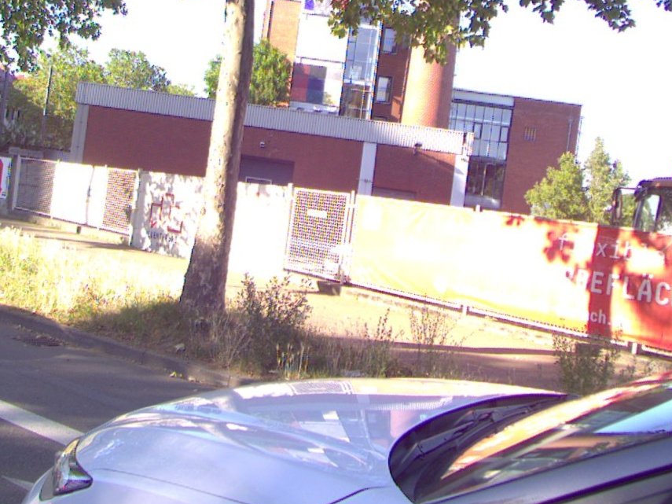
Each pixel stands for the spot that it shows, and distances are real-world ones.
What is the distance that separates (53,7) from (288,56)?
4391cm

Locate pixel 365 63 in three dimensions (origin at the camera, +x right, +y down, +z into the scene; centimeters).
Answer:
(224, -1474, 6269)

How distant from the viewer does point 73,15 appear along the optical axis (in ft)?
62.3

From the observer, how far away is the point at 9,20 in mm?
19832

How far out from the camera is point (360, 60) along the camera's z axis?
205 feet

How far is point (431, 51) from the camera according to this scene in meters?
10.4

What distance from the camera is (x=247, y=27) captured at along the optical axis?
7.91 metres

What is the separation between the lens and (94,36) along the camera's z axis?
1795 centimetres

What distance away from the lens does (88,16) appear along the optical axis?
19.2 meters

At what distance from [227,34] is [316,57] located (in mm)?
47214

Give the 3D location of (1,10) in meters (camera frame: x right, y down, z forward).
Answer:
(-8.96, -6.20, 19.72)

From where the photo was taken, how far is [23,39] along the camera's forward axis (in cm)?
1809

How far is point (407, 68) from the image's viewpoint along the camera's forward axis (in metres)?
55.9

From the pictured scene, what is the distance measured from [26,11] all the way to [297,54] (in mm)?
36138

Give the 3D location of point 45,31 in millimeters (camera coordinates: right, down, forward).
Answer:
(-7877, -5742, 20185)
